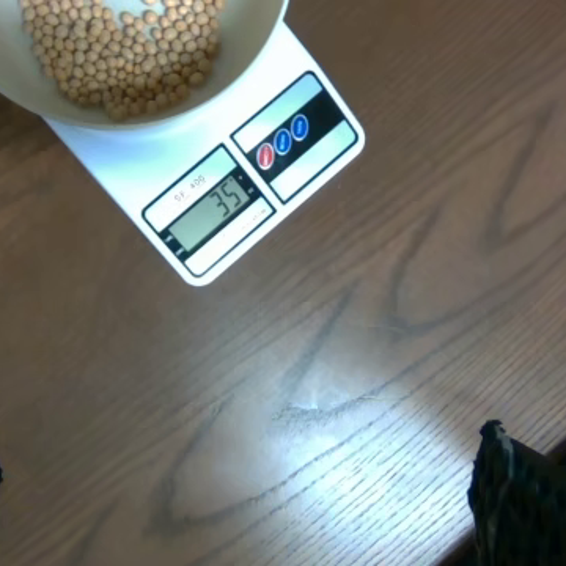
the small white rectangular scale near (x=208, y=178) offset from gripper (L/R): 18 mm left
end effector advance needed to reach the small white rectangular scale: 243 mm
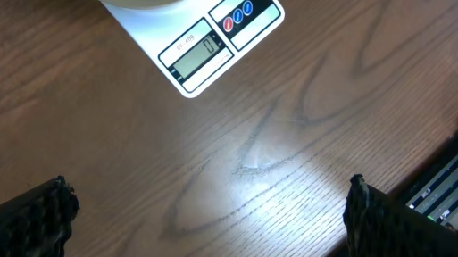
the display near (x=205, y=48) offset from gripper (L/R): 9 mm left
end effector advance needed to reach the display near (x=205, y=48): 242 mm
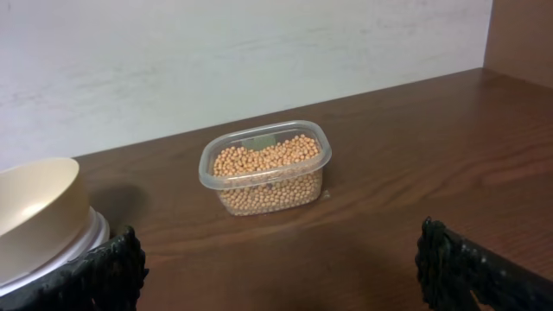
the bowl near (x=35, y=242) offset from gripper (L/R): 228 mm left
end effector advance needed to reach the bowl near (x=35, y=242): 132 mm
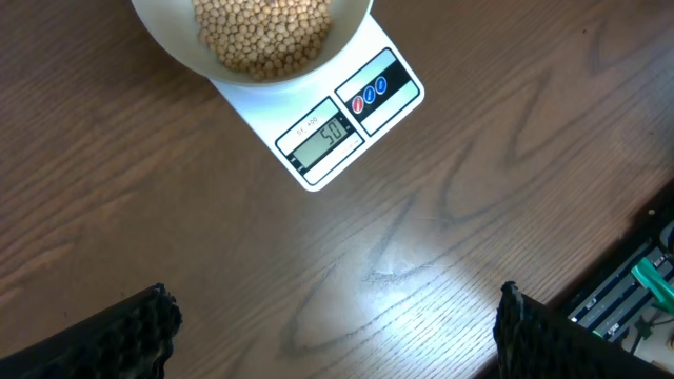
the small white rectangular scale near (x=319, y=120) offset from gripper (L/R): 18 mm left
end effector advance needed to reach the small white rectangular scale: 242 mm
